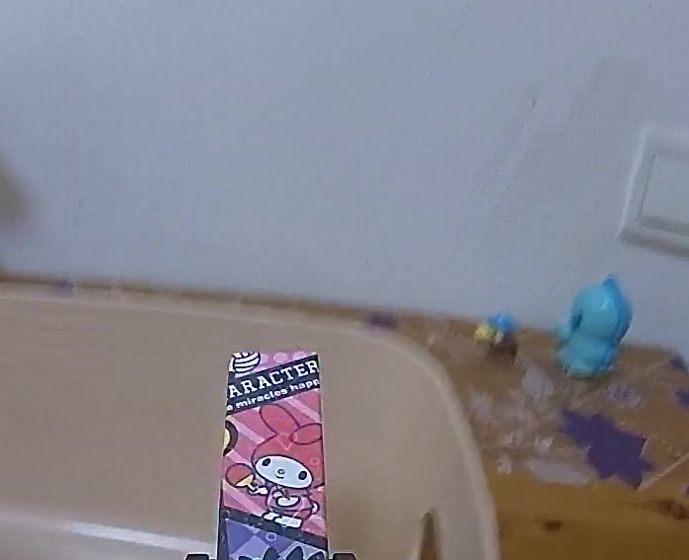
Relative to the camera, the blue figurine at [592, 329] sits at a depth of 499mm.
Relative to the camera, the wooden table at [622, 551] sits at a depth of 343mm.
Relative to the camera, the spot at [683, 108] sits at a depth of 506mm.
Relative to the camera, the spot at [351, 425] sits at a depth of 279mm.
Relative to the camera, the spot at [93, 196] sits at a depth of 537mm.
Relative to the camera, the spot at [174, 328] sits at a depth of 273mm.
